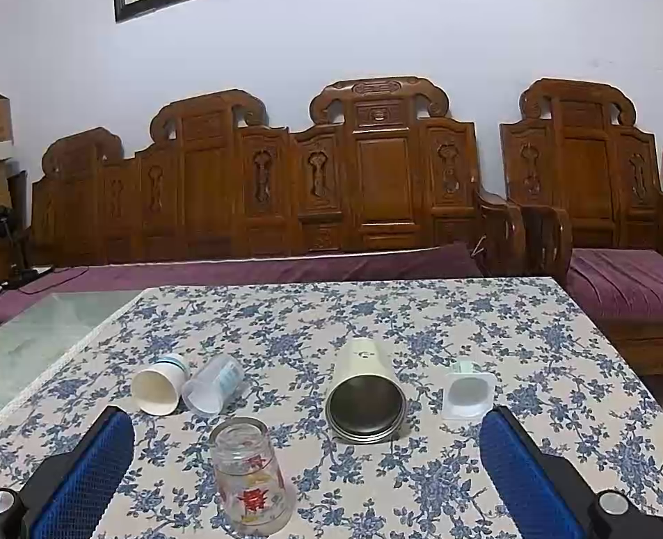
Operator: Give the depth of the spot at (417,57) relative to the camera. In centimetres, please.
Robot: I'd estimate 148.6 centimetres.
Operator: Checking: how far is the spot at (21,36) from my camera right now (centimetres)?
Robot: 164.8 centimetres from the camera.
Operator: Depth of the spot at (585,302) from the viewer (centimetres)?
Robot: 97.3 centimetres.
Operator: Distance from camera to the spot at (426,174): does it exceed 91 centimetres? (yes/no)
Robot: yes
